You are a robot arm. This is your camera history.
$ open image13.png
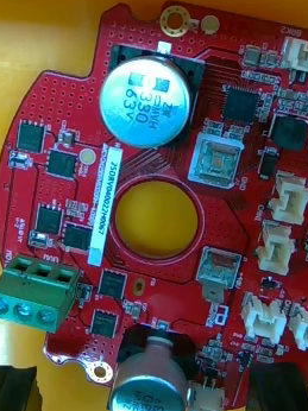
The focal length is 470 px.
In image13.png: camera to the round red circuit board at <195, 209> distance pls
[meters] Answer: 0.102
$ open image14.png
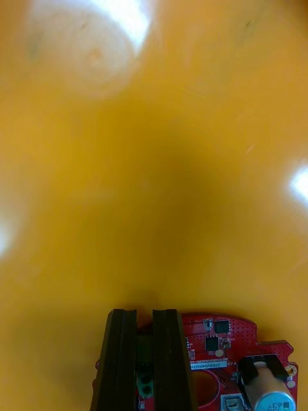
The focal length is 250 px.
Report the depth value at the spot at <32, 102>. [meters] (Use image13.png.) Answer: 0.097
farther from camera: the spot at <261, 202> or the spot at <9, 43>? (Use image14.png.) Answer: spot at <261, 202>
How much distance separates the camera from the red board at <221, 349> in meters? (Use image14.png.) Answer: 0.102
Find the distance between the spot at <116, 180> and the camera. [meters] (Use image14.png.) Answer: 0.084
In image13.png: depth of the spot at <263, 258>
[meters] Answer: 0.096
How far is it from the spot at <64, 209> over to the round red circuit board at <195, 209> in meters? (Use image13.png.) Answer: 0.029
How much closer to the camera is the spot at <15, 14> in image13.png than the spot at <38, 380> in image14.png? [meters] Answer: 0.021
